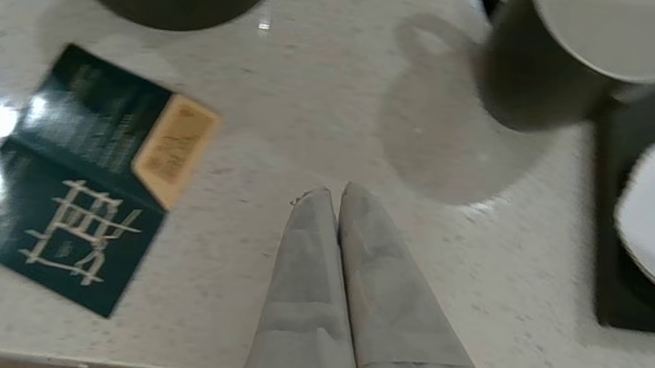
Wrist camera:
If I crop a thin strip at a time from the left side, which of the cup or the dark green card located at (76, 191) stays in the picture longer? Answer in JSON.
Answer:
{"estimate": "the cup"}
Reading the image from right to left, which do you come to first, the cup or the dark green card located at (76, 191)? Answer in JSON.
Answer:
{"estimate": "the cup"}
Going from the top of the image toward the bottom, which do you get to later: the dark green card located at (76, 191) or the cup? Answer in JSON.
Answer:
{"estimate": "the dark green card"}
